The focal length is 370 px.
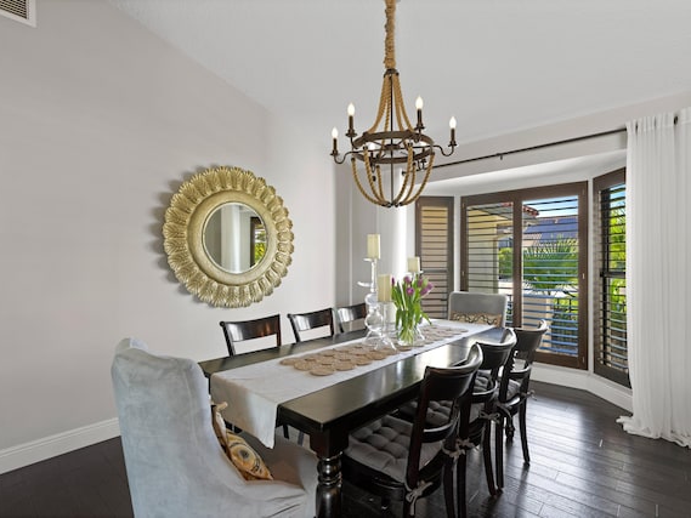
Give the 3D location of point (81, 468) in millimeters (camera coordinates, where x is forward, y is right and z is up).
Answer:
(2382, -1616, -1292)

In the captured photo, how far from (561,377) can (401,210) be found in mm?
2442

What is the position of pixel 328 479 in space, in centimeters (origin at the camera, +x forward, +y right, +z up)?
(133, -6, -78)

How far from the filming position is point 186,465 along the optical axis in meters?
1.19

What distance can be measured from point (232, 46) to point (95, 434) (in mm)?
3064

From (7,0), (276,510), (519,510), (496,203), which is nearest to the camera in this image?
(276,510)

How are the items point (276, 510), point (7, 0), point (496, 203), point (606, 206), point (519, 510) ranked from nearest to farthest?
point (276, 510) < point (519, 510) < point (7, 0) < point (606, 206) < point (496, 203)

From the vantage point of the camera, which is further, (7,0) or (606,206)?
(606,206)

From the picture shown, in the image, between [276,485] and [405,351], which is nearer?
[276,485]

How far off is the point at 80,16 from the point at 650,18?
368 cm

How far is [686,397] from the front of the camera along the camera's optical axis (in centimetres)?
254

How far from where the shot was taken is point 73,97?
2651mm

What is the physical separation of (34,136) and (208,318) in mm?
1736

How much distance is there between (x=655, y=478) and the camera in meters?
2.10

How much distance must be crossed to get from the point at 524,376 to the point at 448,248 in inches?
98.9

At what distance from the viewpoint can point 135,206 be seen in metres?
2.93

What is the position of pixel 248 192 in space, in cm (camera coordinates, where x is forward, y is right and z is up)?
(353, -90, 62)

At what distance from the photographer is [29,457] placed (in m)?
2.45

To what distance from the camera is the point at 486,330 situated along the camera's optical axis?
9.03 feet

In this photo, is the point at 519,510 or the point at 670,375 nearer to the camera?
the point at 519,510

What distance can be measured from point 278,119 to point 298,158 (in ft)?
1.41

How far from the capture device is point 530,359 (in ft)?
7.16

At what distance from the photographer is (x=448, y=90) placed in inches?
122
